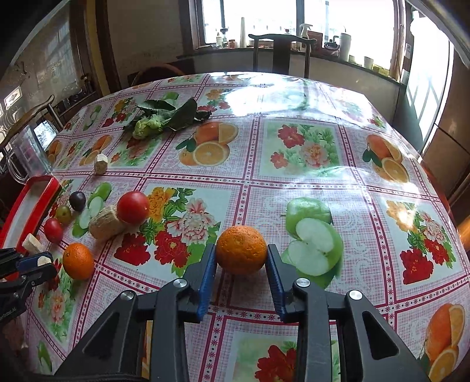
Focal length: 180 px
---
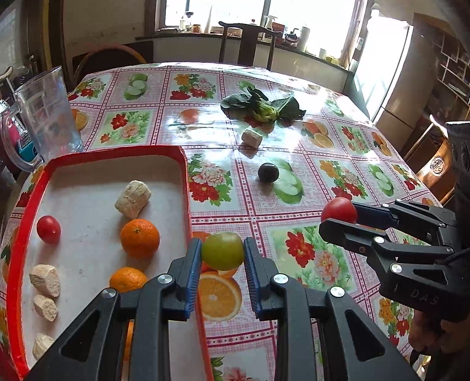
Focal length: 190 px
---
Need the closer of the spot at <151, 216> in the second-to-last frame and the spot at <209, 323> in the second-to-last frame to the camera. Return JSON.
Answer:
{"result": "spot at <209, 323> in the second-to-last frame"}
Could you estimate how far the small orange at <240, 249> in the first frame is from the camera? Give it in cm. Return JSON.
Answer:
{"result_cm": 10.3}
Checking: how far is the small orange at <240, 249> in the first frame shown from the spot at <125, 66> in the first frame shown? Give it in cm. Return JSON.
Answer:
{"result_cm": 207.3}
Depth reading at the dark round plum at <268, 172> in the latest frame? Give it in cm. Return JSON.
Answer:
{"result_cm": 23.6}
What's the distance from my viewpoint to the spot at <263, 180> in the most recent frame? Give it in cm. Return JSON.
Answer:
{"result_cm": 24.9}
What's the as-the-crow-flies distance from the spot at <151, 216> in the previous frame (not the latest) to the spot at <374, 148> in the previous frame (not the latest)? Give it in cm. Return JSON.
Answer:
{"result_cm": 28.8}
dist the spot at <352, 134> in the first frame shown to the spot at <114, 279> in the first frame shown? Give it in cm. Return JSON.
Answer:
{"result_cm": 32.7}
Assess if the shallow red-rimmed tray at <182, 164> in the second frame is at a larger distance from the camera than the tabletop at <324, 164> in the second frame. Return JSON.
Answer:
{"result": false}
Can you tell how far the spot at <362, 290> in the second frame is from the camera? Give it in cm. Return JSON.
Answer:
{"result_cm": 16.7}
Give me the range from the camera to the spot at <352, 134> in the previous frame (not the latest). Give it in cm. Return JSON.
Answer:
{"result_cm": 20.7}
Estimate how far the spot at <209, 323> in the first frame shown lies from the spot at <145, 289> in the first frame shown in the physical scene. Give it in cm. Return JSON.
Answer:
{"result_cm": 5.8}
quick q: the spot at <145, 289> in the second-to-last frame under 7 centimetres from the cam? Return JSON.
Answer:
{"result": false}
